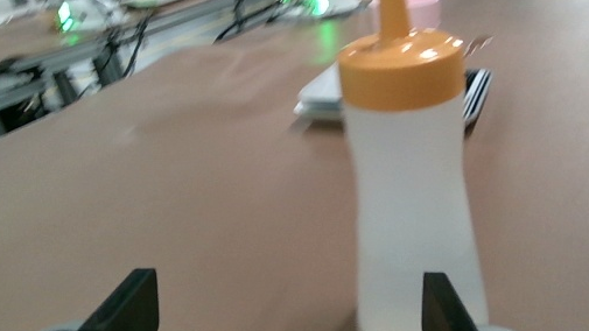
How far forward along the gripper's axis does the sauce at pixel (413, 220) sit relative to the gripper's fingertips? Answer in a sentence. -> For the fingertips to be even with the sauce at pixel (413, 220), the arm must advance 2.9cm.
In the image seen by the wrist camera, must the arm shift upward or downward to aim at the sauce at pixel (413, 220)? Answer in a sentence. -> In the wrist camera frame, the gripper points at the sauce at pixel (413, 220) by going up.
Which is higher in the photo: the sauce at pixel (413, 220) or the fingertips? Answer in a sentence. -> In the photo, the sauce at pixel (413, 220) appears higher than the fingertips.
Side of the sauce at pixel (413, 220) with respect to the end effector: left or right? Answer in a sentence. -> With respect to the fingers, the sauce at pixel (413, 220) is located on the right.
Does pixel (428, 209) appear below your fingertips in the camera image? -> No.
